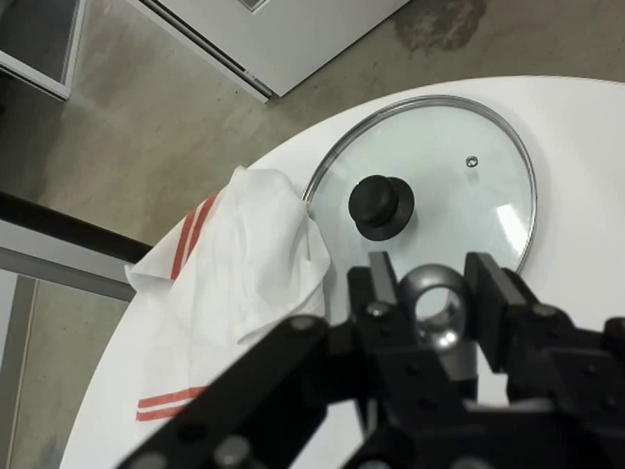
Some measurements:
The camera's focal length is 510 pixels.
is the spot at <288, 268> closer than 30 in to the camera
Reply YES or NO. YES
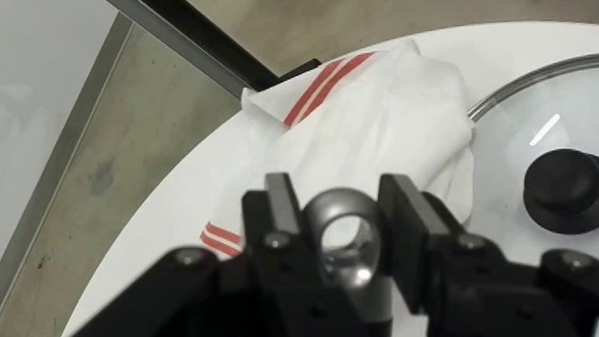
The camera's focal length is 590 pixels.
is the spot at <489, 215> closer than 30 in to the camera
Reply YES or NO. YES
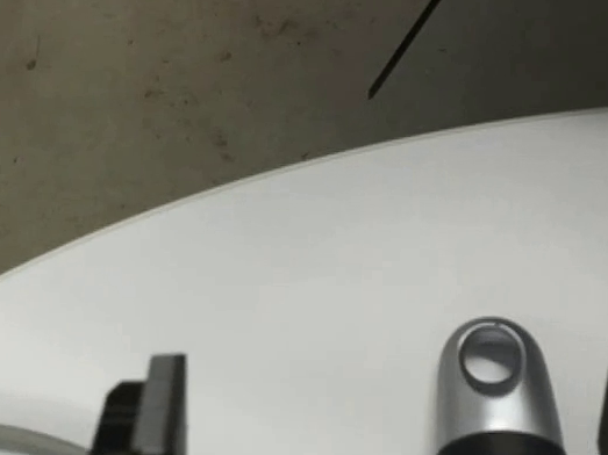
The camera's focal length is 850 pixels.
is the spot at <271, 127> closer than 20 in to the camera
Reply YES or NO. NO
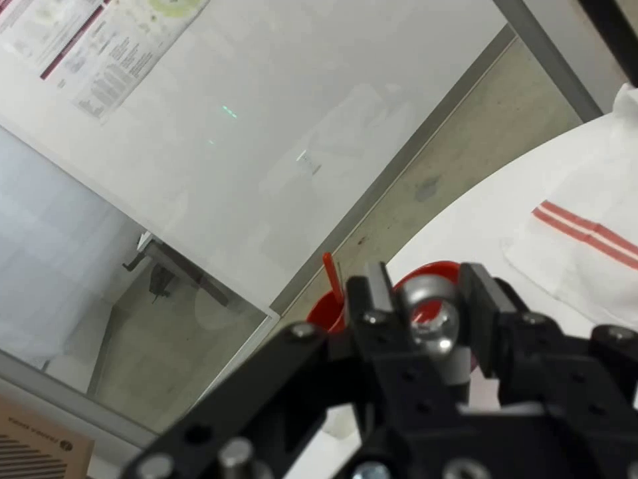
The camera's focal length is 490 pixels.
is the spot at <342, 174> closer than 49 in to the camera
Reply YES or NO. NO
